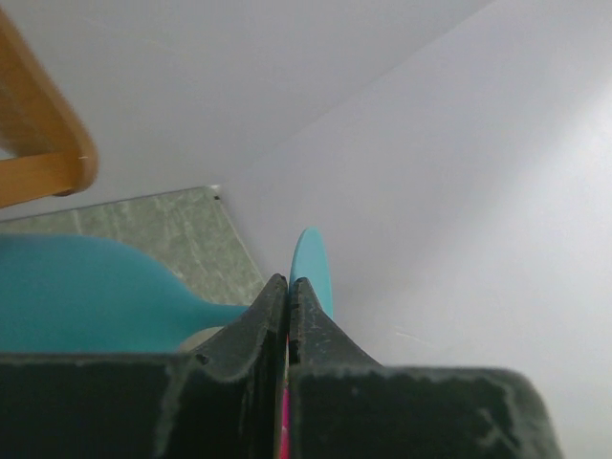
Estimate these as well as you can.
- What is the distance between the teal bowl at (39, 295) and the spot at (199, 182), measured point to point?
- approximately 63.8 centimetres
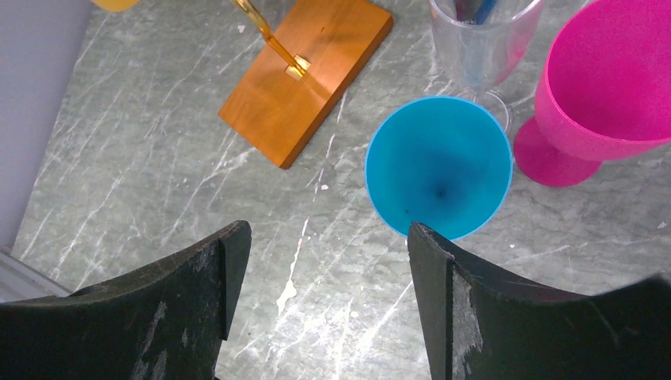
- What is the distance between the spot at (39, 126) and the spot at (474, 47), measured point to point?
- approximately 69.8 centimetres
